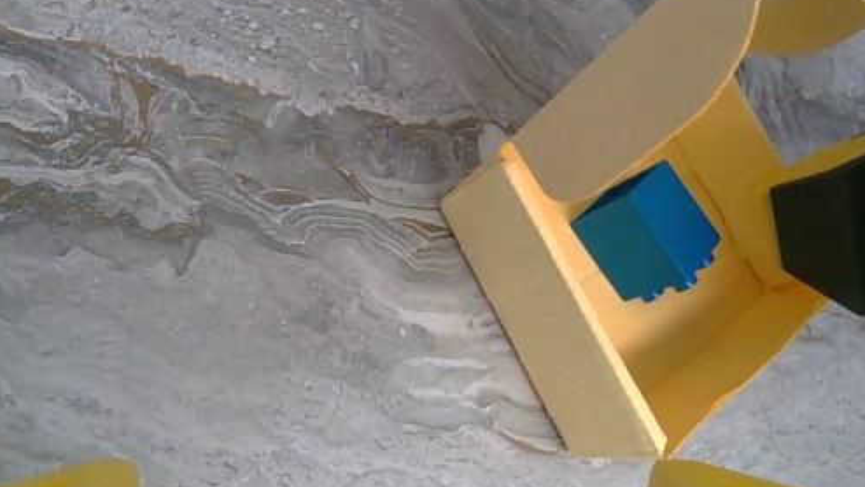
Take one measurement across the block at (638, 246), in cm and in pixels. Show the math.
Physical size ≈ 4.2 cm
Endpoints: (604, 270), (699, 205)
Size in the image = √((699 - 604)² + (270 - 205)²) = 115 px
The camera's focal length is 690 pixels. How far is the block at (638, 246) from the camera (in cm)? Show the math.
Distance from the camera = focal length · physical size / size in the image = 690 · 4.2 / 115 = 25.2 cm
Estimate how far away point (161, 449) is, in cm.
17.9
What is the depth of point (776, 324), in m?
0.269
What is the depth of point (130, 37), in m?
0.210
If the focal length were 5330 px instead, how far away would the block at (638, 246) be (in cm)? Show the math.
Distance from the camera = focal length · physical size / size in the image = 5330 · 4.2 / 115 = 194.7 cm
